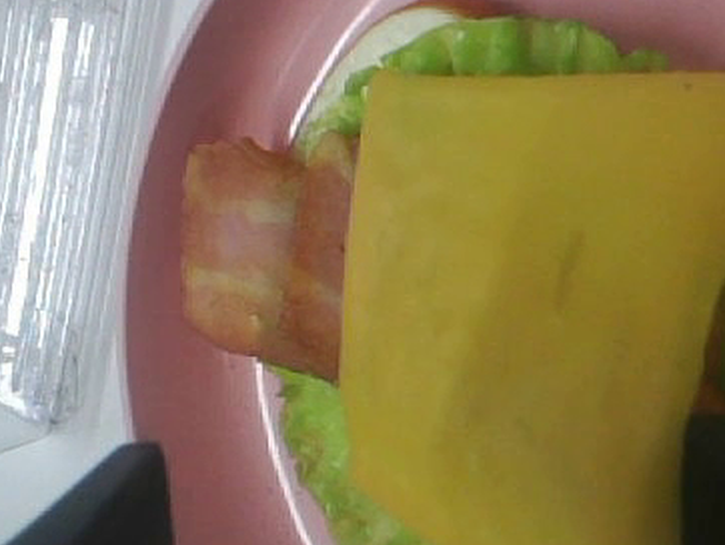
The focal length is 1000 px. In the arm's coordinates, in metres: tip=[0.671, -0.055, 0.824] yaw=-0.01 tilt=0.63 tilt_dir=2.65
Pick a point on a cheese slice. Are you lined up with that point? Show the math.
Cheese slice: at (549, 223)
Going straight down, the gripper lands at: (464, 468)
Error right in the picture ≈ 0.011 m
Error up in the picture ≈ 0.033 m
Picture right, in the arm's axes = (cos(yaw), sin(yaw)) = (cos(-0.01), sin(-0.01)) = (1.000, -0.010)
Picture up, in the arm's axes = (-sin(yaw), cos(yaw)) = (0.010, 1.000)
Move = error right · picture right + error up · picture up = 0.011 · (1.000, -0.010) + 0.033 · (0.010, 1.000) = (0.011, 0.033) m
New position = tip + move = (0.671, -0.055) + (0.011, 0.033) = (0.682, -0.022) m
Length of the move = √(0.011² + 0.033²) = 0.035 m
Lined up (within 0.02 m)? 0.035 ≥ 0.02, so no
